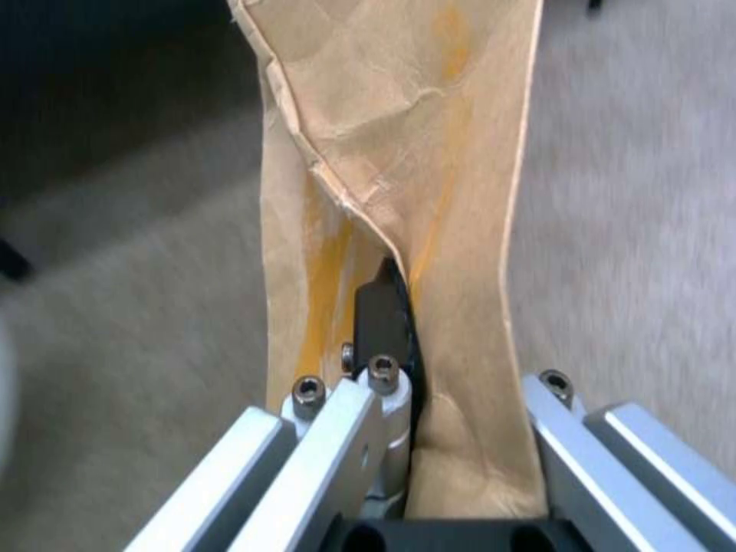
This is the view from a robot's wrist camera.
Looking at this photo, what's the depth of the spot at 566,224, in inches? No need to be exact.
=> Estimated at 17 inches.
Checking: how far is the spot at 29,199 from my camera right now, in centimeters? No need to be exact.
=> Approximately 51 centimeters.
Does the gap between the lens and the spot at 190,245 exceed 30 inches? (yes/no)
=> no
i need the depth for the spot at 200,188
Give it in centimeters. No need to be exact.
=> Somewhere near 49 centimeters.
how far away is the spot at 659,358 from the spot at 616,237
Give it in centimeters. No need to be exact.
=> Best guess: 11 centimeters.
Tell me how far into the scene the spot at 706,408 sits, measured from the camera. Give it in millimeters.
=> Close to 329 millimeters.
